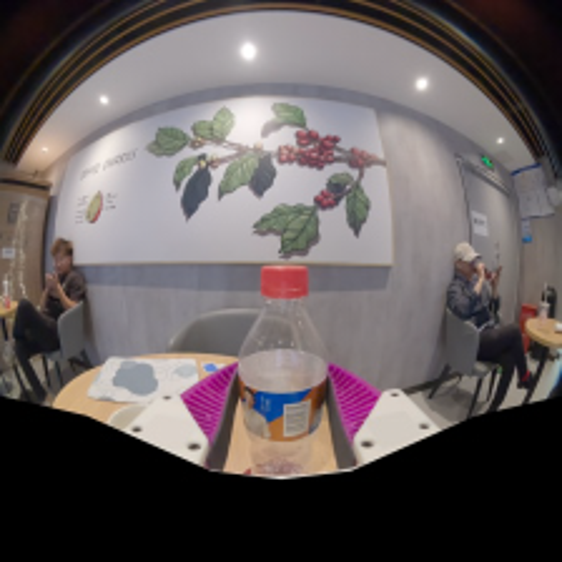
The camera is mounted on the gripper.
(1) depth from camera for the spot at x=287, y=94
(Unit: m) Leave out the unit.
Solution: 1.2
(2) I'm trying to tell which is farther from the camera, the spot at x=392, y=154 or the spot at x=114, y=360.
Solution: spot at x=392, y=154
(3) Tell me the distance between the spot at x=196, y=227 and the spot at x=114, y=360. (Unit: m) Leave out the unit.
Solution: 1.0
